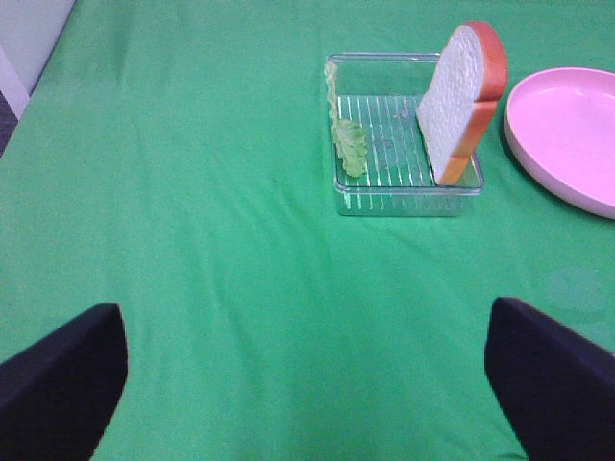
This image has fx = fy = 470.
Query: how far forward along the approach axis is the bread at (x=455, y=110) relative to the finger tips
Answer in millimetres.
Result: approximately 333 millimetres
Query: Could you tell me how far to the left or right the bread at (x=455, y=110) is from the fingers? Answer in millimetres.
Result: 141 millimetres right
